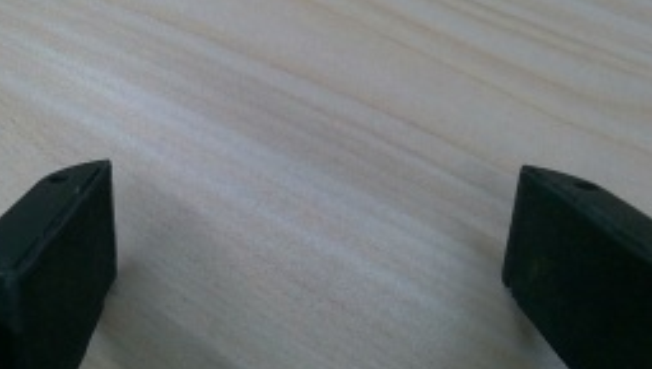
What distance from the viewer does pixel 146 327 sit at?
0.321 feet

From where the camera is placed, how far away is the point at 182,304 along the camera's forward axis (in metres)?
0.10

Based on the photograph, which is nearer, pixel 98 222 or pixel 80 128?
pixel 98 222

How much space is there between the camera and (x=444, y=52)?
13.4cm

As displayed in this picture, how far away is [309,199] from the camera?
0.370 feet

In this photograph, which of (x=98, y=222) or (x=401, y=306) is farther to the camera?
(x=401, y=306)

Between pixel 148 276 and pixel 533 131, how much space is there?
8.7 centimetres

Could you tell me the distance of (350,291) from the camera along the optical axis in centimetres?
10.5

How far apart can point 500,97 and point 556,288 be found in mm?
57

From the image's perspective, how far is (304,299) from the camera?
0.340 feet

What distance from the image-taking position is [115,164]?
112mm

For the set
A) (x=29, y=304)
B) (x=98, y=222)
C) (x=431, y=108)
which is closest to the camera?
(x=29, y=304)

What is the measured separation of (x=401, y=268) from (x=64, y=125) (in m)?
0.08

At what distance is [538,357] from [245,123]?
0.07m

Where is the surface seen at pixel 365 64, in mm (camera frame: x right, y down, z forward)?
(9, -28, 130)

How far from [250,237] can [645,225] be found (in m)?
0.06

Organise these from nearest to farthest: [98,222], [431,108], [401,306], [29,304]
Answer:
[29,304]
[98,222]
[401,306]
[431,108]

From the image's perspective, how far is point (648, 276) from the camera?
6.9 centimetres

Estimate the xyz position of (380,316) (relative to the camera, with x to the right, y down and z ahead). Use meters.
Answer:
(0.010, 0.024, 0.104)

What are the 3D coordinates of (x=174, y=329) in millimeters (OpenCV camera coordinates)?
(-27, 26, 98)

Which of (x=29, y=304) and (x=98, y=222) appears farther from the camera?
(x=98, y=222)

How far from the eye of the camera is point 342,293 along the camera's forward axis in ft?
0.34

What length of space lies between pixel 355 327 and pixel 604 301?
4.2cm
